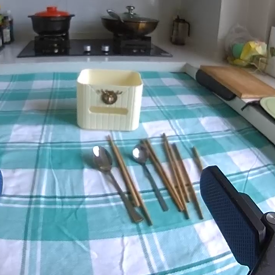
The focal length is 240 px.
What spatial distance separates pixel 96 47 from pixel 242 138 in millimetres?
873

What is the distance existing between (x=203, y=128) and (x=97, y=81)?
331mm

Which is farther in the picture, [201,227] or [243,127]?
[243,127]

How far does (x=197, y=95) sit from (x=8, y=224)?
0.756 m

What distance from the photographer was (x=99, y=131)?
1.979ft

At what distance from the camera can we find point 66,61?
36.32 inches

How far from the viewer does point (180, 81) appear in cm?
99.2

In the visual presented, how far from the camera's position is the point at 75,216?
372 mm

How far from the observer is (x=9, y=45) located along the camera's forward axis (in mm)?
1156

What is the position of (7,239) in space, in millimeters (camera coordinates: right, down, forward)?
(-189, 167, 301)

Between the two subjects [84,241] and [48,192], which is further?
[48,192]

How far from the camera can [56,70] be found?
3.009 feet

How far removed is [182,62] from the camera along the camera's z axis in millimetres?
1063

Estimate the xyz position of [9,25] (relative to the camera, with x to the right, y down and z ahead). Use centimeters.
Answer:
(-74.9, -64.8, 113.7)

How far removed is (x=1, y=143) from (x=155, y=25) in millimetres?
997

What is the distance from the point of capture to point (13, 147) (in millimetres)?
495

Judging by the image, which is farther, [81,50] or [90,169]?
[81,50]

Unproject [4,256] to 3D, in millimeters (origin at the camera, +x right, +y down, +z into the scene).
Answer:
(-181, 183, 275)

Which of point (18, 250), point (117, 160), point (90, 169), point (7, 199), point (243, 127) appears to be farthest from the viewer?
point (243, 127)

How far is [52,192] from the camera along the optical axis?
1.330 ft

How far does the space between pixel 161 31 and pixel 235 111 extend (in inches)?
38.84

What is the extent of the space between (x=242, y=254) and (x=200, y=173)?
43.8 cm

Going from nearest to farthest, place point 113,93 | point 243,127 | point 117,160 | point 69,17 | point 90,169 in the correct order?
point 90,169 < point 117,160 < point 113,93 < point 243,127 < point 69,17
